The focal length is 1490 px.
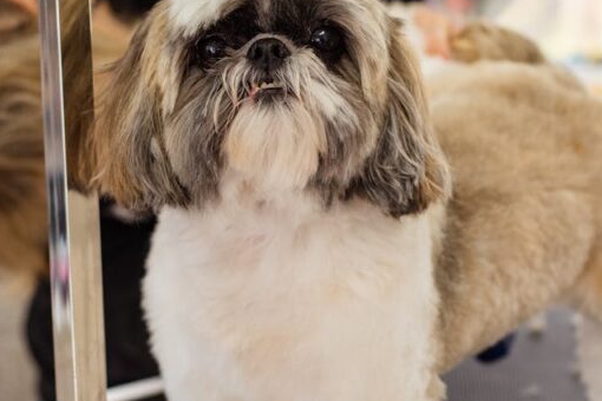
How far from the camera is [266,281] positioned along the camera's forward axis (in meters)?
0.82

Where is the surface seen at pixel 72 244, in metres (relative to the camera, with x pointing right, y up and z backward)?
(-0.13, -0.03, -0.85)

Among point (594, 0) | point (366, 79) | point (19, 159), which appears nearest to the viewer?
point (366, 79)

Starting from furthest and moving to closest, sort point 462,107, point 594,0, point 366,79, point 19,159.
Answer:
point 594,0 → point 19,159 → point 462,107 → point 366,79

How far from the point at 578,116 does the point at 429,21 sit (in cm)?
13

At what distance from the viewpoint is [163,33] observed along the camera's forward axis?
30.1 inches

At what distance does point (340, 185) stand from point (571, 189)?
240 millimetres

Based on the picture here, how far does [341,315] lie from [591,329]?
0.31 meters

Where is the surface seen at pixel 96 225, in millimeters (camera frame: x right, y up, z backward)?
(-118, -15, -865)

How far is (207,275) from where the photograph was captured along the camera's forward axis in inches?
33.0

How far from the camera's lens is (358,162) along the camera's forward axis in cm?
77

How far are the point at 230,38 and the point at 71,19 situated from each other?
0.12m

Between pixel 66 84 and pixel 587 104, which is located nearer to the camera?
pixel 66 84

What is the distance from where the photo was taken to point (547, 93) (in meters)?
0.99

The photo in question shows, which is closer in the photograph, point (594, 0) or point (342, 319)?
point (342, 319)

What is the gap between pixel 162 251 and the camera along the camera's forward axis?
88 centimetres

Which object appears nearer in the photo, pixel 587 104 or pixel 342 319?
pixel 342 319

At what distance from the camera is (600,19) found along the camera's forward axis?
4.22 metres

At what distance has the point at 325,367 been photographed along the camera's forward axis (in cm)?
83

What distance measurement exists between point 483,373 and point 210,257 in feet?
1.96

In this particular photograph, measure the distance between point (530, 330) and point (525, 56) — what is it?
20.7 inches

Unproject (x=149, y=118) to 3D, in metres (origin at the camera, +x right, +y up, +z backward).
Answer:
(-0.08, 0.04, -0.78)

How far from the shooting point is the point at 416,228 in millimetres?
838
